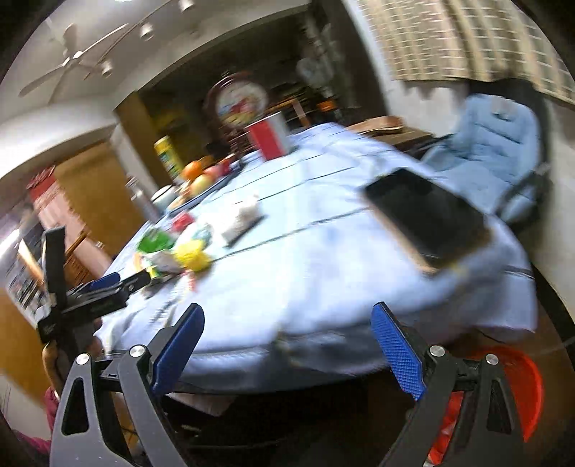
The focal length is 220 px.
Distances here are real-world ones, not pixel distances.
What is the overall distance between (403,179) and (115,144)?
10.079ft

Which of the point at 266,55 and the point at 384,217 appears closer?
the point at 384,217

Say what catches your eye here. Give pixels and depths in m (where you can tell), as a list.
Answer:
- board (427, 219): 0.168 m
- red mesh basket (517, 381)
- blue padded chair (496, 151)

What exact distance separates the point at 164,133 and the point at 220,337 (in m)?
2.931

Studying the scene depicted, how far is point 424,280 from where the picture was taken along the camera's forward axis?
14.7cm

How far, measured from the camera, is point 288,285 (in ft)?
0.681

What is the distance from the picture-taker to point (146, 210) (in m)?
0.719

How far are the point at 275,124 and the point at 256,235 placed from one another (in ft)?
1.529

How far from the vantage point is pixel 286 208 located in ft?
1.157

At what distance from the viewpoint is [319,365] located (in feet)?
0.553

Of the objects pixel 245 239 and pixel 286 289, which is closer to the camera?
pixel 286 289

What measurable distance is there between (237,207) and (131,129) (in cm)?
268.9

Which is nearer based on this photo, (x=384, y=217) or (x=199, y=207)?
(x=384, y=217)

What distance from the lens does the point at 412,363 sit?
6.4 centimetres

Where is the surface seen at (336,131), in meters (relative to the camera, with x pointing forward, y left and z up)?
(0.656, -0.160, 0.375)

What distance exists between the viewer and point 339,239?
9.20 inches

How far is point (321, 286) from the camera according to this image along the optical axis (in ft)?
0.622

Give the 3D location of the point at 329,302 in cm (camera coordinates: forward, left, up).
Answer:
(17.2, -3.3, -4.8)
